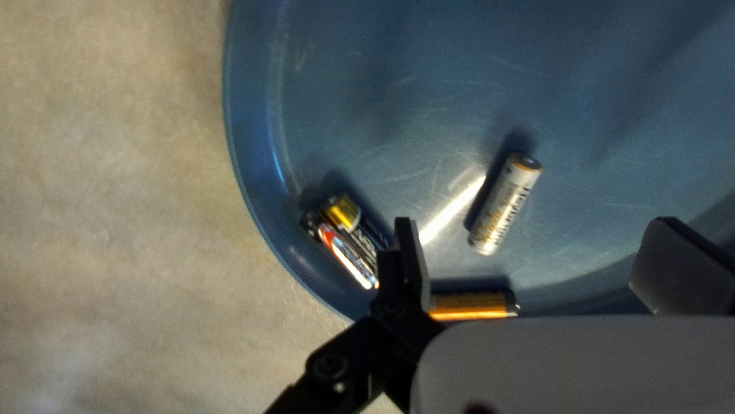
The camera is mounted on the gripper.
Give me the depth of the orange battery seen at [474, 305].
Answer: 21.5cm.
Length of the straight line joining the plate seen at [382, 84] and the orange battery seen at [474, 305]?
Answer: 12.5cm.
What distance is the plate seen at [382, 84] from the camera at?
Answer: 16.1cm.
